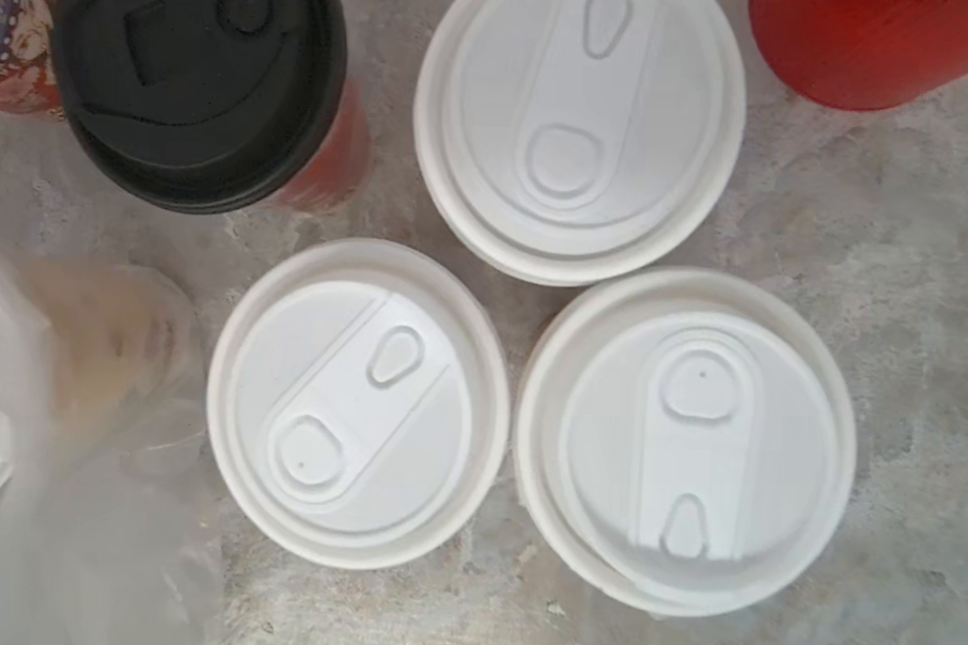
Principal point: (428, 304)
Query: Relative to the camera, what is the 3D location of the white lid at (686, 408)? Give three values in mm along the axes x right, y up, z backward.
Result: 76, -25, -186
